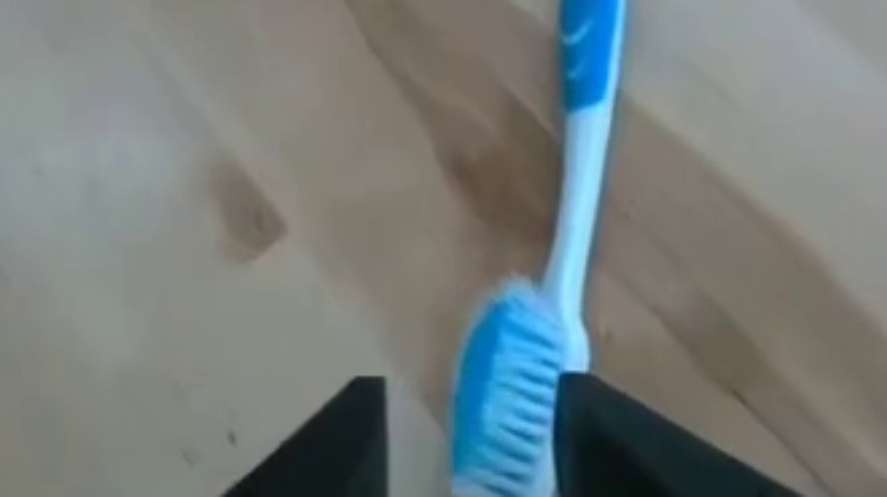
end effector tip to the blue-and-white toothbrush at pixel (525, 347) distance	0.024m
